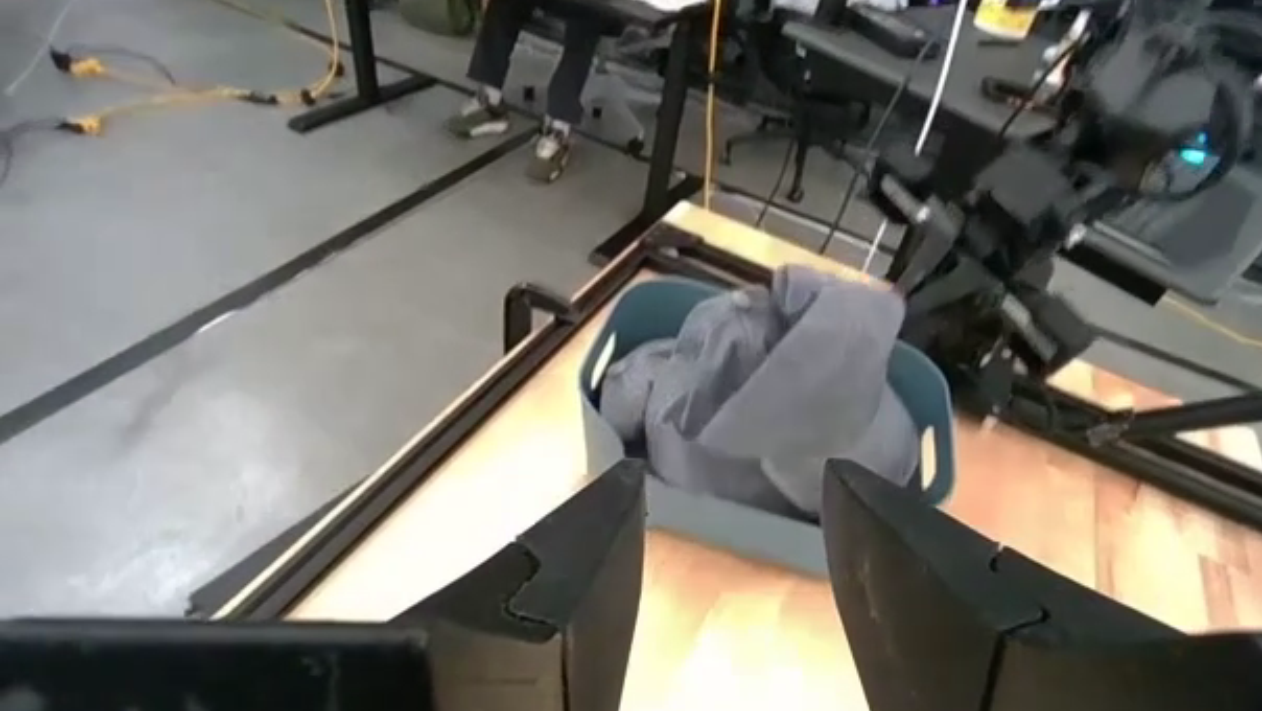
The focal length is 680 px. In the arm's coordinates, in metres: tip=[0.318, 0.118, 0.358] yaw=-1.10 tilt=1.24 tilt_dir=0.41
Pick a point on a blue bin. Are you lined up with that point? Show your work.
Blue bin: pixel (690, 502)
Where the gripper would land if lowered vertically: below the picture
Error right in the picture ≈ 0.053 m
Error up in the picture ≈ 0.248 m
Picture right, in the arm's axes = (cos(yaw), sin(yaw)) = (cos(-1.10), sin(-1.10)) = (0.454, -0.891)
Picture up, in the arm's axes = (-sin(yaw), cos(yaw)) = (0.891, 0.454)
Move = error right × picture right + error up × picture up = 0.053 × (0.454, -0.891) + 0.248 × (0.891, 0.454) = (0.245, 0.065) m
Goal = tip + move = (0.318, 0.118) + (0.245, 0.065) = (0.563, 0.183) m
Distance to move = √(0.245² + 0.065²) = 0.253 m
Lined up (within 0.02 m)? 0.253 ≥ 0.02, so no
